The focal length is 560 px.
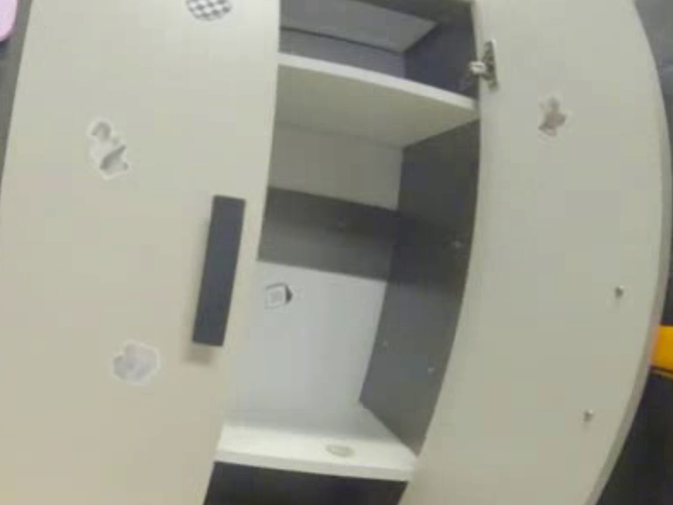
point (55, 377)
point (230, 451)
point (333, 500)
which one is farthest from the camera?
point (333, 500)

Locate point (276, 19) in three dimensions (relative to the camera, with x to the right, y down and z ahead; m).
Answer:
(-0.037, -0.282, 0.550)

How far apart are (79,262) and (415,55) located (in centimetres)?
64.7

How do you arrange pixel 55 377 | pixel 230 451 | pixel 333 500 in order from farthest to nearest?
1. pixel 333 500
2. pixel 230 451
3. pixel 55 377

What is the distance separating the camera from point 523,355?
47.9 cm

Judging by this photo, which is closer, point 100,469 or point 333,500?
point 100,469

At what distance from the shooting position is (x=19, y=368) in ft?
1.545

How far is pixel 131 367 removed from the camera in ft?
1.651

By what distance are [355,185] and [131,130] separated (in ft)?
1.484

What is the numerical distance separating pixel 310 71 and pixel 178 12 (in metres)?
0.155

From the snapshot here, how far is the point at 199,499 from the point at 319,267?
456 millimetres

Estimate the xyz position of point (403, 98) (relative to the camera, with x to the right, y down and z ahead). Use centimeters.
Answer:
(9.5, -20.3, 63.7)

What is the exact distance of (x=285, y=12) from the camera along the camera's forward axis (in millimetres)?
764

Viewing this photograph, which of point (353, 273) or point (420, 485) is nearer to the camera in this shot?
point (420, 485)

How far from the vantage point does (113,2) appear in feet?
1.647

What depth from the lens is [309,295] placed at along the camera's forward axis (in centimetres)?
87.2

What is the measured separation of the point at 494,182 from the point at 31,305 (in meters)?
0.511

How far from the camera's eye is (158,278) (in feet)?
1.674

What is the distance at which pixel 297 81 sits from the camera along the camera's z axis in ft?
2.064

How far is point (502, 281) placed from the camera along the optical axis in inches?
21.29

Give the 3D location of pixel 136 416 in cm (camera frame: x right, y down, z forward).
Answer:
(-19.7, 19.1, 50.5)

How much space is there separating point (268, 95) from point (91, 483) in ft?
1.652
